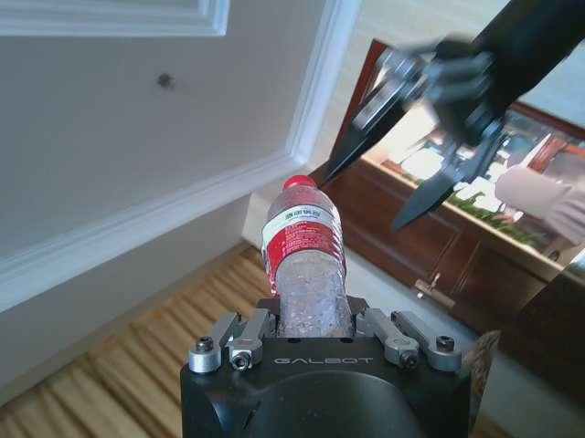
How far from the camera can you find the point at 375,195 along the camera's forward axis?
2.081m

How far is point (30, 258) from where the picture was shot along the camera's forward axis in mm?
1495

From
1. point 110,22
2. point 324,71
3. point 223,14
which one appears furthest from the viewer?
point 324,71

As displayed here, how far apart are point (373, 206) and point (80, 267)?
152.0 centimetres

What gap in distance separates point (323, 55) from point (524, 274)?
5.217ft

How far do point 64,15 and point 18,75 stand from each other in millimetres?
230

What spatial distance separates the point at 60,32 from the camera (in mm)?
1094

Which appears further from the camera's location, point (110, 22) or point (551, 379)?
point (551, 379)

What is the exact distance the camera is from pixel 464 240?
1859 millimetres

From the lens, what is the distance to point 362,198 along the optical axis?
210.3 cm

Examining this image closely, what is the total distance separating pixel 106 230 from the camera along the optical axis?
5.647 ft

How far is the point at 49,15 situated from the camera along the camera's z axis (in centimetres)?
107.1

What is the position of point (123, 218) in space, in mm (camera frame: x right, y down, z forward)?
(-852, -24, 1789)

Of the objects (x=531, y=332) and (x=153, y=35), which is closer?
(x=153, y=35)

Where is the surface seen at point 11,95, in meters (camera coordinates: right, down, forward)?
(-0.870, -0.394, 1.097)

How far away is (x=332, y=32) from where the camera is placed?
1.950 meters

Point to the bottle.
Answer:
(303, 265)
